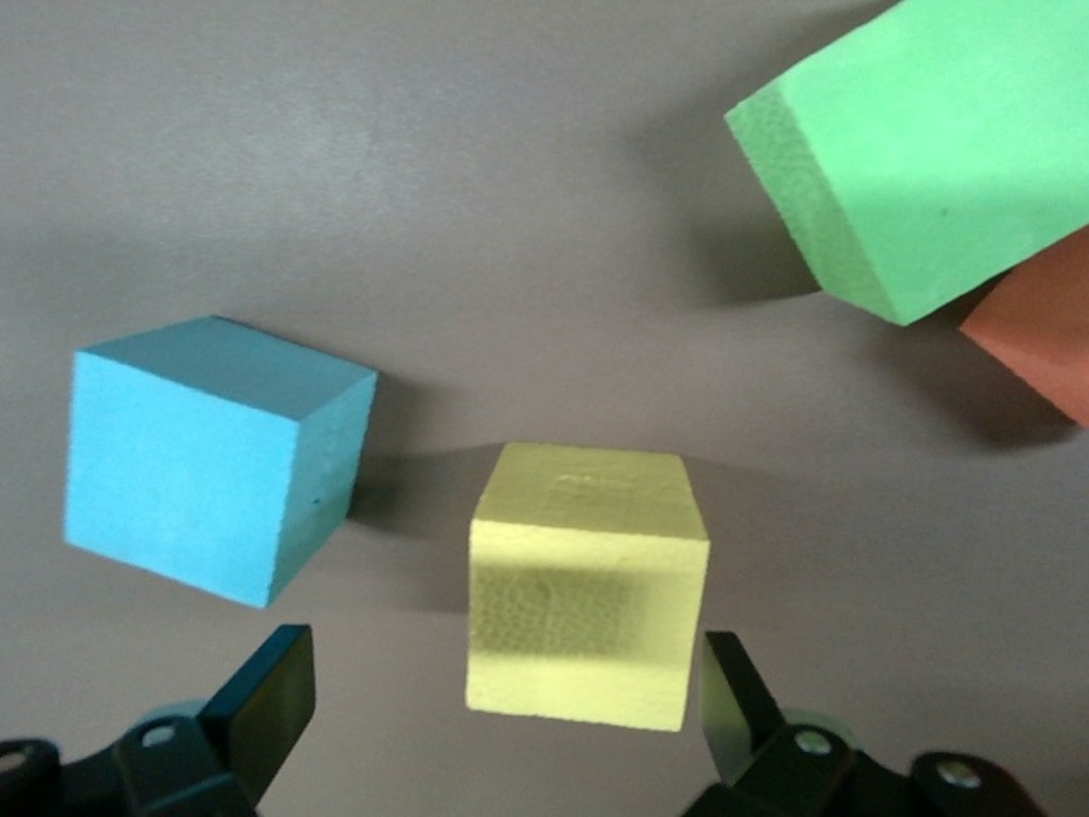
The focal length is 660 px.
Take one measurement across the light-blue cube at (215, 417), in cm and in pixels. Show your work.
True size ≈ 8.0 cm
Endpoints: (163, 575), (246, 327)
Size in the image = sqrt((246 - 163)^2 + (575 - 327)^2) = 262 px
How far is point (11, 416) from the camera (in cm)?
23.7
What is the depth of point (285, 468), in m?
0.171
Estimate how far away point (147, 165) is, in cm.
20.6
